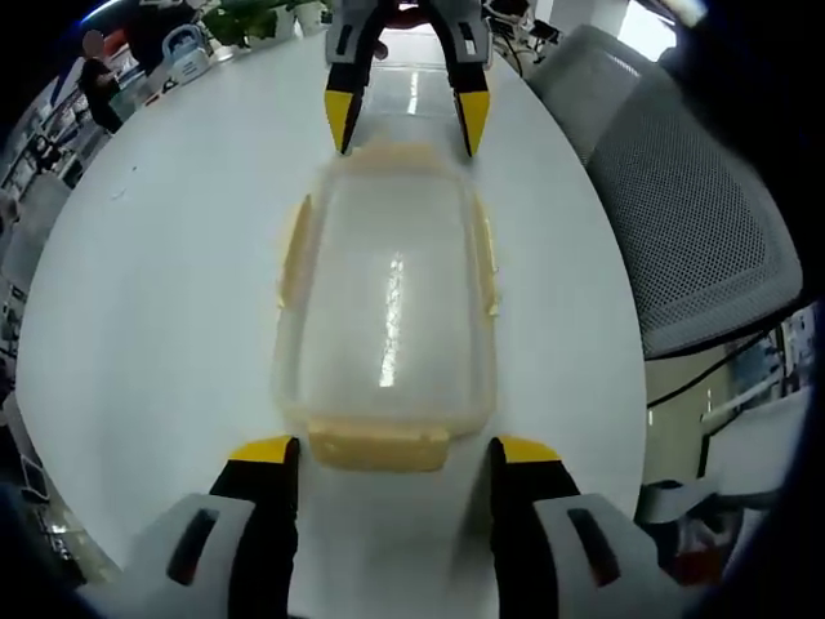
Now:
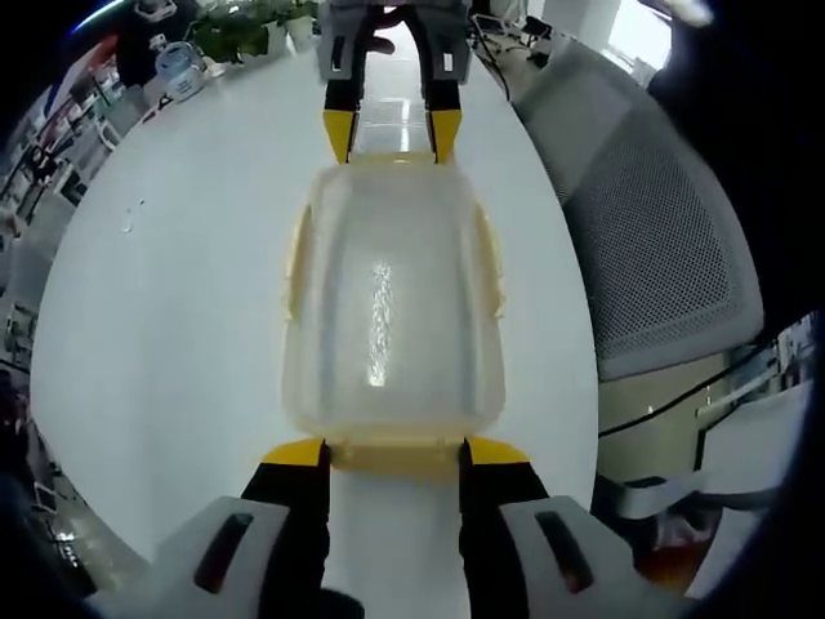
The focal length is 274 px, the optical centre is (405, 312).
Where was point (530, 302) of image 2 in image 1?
[566, 256]
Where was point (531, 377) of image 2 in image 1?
[576, 344]
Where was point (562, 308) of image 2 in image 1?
[601, 267]
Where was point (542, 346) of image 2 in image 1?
[584, 307]
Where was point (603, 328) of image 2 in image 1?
[643, 296]
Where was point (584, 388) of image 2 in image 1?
[632, 363]
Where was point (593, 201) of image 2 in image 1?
[617, 167]
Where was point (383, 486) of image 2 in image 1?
[380, 494]
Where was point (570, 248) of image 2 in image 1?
[600, 207]
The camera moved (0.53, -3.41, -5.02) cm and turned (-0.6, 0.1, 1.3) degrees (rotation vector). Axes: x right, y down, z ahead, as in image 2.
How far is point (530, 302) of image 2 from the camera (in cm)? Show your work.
In image 1: (566, 256)
Lens distortion: too large to triangulate
Depth ≈ 21.0 cm
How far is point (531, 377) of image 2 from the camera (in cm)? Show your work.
In image 1: (576, 344)
Lens distortion: too large to triangulate
Depth ≈ 19.0 cm
